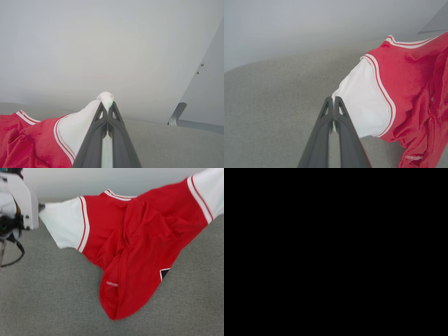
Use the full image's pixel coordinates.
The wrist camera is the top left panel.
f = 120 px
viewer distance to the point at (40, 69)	47.9 cm
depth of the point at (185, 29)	33.2 cm
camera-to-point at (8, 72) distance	50.5 cm
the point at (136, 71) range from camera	44.6 cm
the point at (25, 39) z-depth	40.3 cm
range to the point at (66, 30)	37.0 cm
